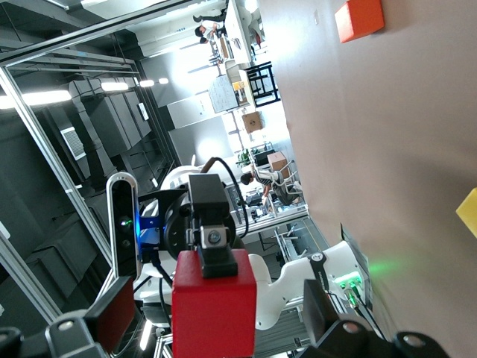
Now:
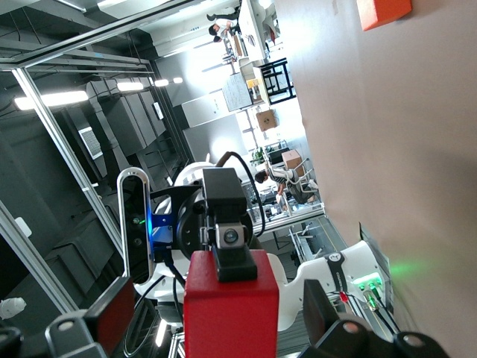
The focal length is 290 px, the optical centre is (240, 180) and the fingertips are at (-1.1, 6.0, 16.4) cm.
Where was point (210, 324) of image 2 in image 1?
[197, 314]
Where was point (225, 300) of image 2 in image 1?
[209, 294]
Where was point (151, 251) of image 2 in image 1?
[139, 252]
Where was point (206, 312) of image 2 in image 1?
[191, 304]
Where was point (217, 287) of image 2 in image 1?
[202, 283]
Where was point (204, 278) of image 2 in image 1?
[190, 275]
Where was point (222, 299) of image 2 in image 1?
[206, 293]
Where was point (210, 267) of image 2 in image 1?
[195, 265]
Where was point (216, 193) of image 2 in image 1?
[201, 198]
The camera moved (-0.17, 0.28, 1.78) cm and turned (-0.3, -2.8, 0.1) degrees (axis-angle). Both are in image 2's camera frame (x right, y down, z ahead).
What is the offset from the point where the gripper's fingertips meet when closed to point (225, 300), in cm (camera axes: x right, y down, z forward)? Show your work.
Match in image 1: (209, 294)
Lens distortion: small
With the camera's turn undone = (209, 294) rotated by (0.3, 2.8, -0.1) degrees = (224, 292)
Disparity in y = 292 − 300 = -8 px, too small to triangulate
Depth ≈ 15.3 cm
Right of the camera = (x − centre x) × depth / focal length = (225 − 240) × 15.3 / 290 = -0.8 cm
Down from the camera = (y − centre y) × depth / focal length = (300 − 180) × 15.3 / 290 = 6.3 cm
Offset = (right, down, depth) − fingertips = (-0.8, 6.3, 15.3) − (-1.1, 6.0, 16.4) = (0.3, 0.3, -1.1) cm
Would the fingertips close on that exact spot? yes
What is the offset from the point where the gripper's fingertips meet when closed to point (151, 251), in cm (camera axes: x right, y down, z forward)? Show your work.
Match in image 1: (139, 252)
Lens distortion: small
With the camera's turn undone = (139, 252) rotated by (0.3, 2.8, -0.1) degrees = (155, 249)
Disparity in x = 155 − 151 = 4 px, too small to triangulate
Depth ≈ 29.8 cm
Right of the camera = (x − centre x) × depth / focal length = (151 − 240) × 29.8 / 290 = -9.1 cm
Down from the camera = (y − centre y) × depth / focal length = (251 − 180) × 29.8 / 290 = 7.3 cm
Offset = (right, down, depth) − fingertips = (-9.1, 7.3, 29.8) − (-1.1, 6.0, 16.4) = (-8.0, 1.3, 13.4) cm
Would the fingertips close on that exact spot? no
